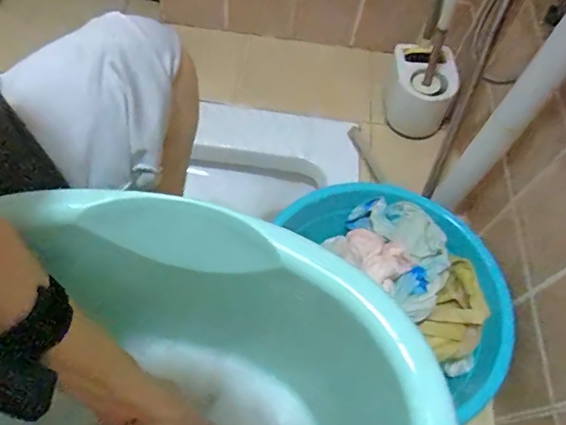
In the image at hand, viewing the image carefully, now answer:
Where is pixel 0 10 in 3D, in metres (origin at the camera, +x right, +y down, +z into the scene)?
(-0.725, -0.518, 1.171)

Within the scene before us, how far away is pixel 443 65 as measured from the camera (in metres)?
0.918

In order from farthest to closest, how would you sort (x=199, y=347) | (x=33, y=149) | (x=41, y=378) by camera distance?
(x=199, y=347), (x=33, y=149), (x=41, y=378)

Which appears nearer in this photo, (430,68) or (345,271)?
(345,271)

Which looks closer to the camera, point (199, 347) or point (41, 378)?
point (41, 378)

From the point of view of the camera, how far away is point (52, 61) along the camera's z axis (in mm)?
405

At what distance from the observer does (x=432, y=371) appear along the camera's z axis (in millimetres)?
326

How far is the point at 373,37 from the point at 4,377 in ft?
3.078

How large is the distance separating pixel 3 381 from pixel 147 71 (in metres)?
0.276

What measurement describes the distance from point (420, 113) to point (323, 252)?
668 mm

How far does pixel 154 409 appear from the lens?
0.427m

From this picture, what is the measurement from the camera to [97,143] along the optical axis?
426mm

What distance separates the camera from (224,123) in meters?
0.986

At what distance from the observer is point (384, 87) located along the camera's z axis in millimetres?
969

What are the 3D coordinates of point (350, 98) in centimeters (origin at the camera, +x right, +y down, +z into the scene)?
(15.3, -25.6, 103.5)

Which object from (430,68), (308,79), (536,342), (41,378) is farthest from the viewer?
(308,79)

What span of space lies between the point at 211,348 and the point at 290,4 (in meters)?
0.785

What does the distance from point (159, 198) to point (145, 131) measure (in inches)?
3.40

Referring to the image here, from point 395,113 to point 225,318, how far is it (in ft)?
2.029

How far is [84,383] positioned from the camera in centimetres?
40.6

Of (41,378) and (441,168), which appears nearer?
(41,378)

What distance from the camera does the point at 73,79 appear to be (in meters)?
0.412

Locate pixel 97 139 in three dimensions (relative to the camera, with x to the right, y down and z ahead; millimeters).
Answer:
(-173, -67, 425)
